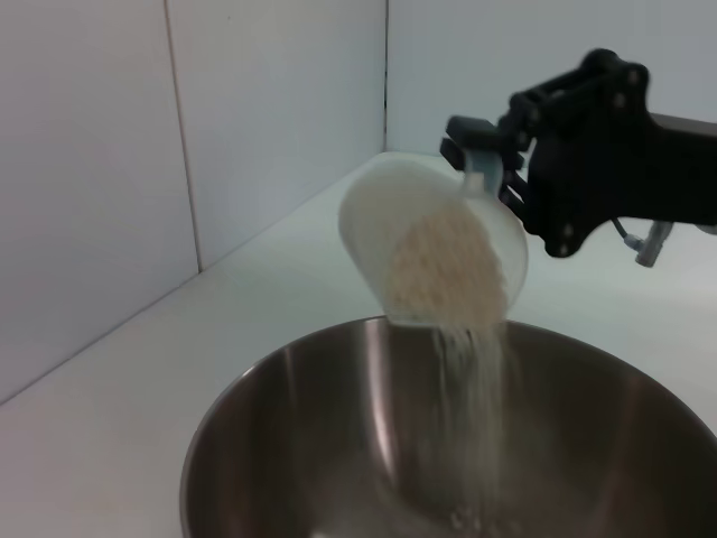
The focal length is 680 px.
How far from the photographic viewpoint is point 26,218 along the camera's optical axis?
17.08 inches

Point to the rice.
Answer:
[448,275]

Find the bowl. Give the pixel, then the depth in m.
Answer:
(259,392), 0.334 m

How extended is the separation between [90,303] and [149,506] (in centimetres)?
18.2

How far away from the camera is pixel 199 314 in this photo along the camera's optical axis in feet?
1.807

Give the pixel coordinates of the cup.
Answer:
(392,214)

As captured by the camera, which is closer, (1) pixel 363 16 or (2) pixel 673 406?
(2) pixel 673 406

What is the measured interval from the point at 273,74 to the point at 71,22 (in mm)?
239

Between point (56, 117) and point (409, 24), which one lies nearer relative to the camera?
point (56, 117)

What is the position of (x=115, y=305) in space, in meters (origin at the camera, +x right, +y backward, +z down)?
(-0.180, -0.526, 0.026)

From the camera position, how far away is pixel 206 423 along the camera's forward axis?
0.296 m

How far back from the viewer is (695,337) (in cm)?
51.2

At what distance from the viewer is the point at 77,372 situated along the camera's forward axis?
483 millimetres

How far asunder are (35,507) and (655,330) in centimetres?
43.7

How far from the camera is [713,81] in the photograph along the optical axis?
28.63 inches

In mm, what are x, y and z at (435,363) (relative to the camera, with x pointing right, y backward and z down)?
(48, -390, 53)

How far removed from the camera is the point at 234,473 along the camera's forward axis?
31.2 cm

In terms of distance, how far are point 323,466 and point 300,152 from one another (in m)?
0.426

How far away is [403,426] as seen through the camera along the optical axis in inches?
15.36

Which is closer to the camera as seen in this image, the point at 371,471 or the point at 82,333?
the point at 371,471
